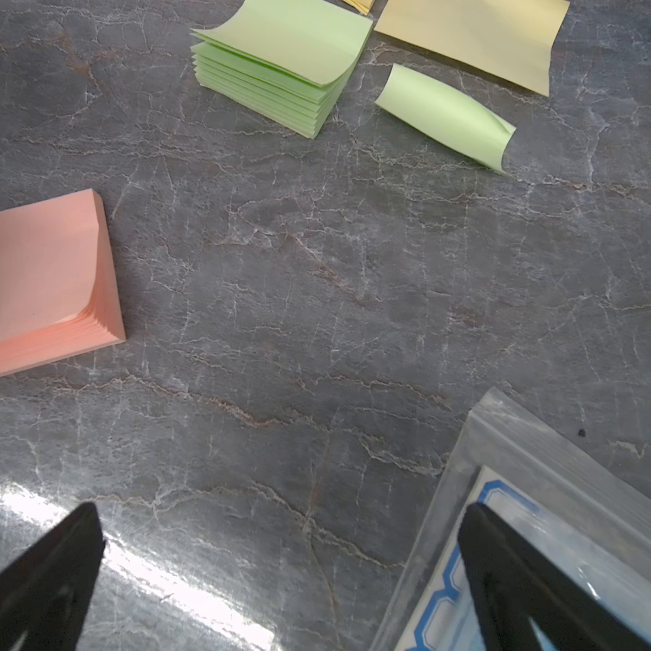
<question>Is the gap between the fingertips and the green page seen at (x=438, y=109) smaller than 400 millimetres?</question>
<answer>yes</answer>
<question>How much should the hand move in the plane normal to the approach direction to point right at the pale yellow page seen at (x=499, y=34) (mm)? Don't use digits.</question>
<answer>one hundred thirty-four millimetres right and one hundred thirty-two millimetres up</answer>
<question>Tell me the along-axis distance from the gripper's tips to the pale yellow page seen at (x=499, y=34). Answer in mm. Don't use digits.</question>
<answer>two hundred fifteen millimetres</answer>
